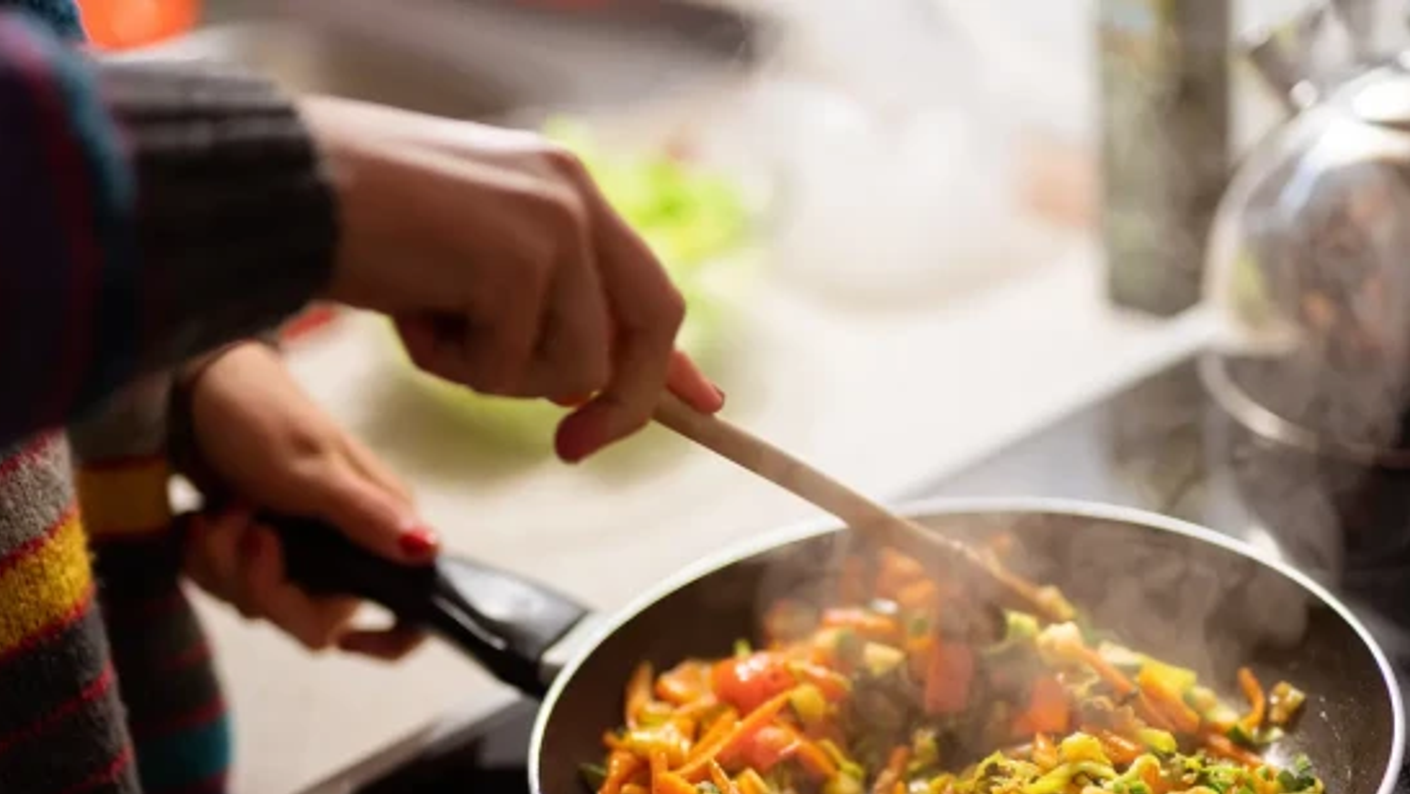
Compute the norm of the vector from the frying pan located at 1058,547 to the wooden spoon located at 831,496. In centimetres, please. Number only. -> 11.6
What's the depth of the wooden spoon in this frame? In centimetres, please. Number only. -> 81.8
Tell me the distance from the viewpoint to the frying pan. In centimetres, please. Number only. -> 89.8
